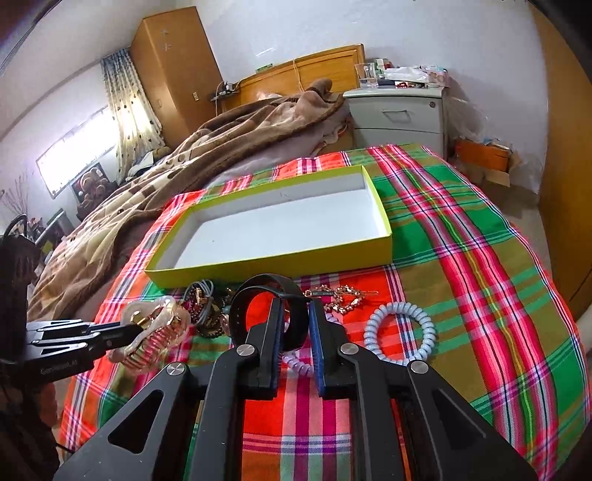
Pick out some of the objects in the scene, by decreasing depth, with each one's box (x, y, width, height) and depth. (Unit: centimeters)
1. brown blanket: [28, 79, 315, 242]; 82.5 cm
2. gray nightstand: [344, 87, 103, 71]; 73.3 cm
3. yellow-green box: [145, 166, 247, 122]; 25.7 cm
4. gold beaded bracelet: [305, 285, 74, 30]; 18.3 cm
5. light blue coiled bracelet: [364, 302, 73, 64]; 12.5 cm

